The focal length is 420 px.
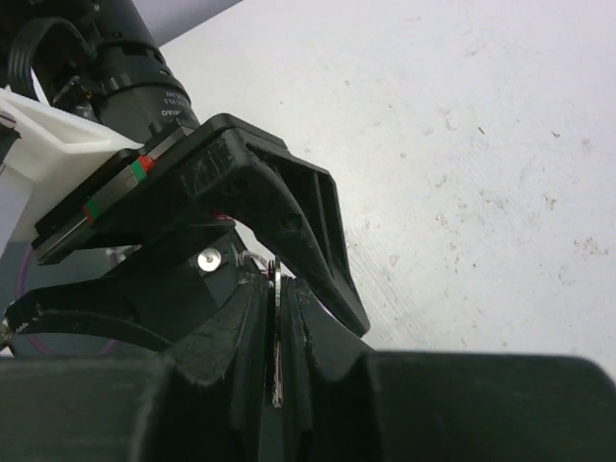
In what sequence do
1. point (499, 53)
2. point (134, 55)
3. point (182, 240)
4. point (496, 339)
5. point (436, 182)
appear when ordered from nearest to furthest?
point (134, 55), point (182, 240), point (496, 339), point (436, 182), point (499, 53)

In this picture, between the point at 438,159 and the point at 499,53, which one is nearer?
the point at 438,159

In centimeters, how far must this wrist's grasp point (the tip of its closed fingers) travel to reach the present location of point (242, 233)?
40.2

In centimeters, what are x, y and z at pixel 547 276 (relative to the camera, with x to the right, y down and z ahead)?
(28.1, 5.4, 50.8)

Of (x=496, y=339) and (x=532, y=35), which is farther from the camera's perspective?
(x=532, y=35)

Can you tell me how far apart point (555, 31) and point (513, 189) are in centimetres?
25.8

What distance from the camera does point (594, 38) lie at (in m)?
0.60

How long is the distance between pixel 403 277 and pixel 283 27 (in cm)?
41.7

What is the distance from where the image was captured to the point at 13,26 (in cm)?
15.0

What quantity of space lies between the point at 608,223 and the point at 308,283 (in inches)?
20.00

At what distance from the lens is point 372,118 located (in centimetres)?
58.2

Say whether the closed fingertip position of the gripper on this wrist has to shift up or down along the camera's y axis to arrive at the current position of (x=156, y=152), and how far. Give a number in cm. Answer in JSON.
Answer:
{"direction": "up", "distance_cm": 4.3}

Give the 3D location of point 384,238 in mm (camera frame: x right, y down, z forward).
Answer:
(95, 9, 530)

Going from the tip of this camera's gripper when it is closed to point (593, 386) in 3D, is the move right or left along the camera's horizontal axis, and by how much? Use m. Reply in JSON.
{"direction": "right", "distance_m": 0.035}

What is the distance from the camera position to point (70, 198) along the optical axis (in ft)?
0.44

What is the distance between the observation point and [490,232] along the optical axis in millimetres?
527

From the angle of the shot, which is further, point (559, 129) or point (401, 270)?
point (559, 129)

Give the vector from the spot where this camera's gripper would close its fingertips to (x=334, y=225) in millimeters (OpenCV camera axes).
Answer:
(25, -21, 55)

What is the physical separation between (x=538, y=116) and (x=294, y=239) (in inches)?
21.37

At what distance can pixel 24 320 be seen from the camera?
14.2cm

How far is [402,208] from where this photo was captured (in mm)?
541

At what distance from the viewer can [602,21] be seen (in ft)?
2.01

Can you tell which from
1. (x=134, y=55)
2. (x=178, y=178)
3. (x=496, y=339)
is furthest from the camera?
(x=496, y=339)

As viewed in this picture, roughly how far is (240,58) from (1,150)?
22.92 inches

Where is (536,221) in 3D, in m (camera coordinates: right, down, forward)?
(0.279, -0.011, 0.528)

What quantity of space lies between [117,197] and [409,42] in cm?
59.3

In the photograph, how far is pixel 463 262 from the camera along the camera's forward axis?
0.52 meters
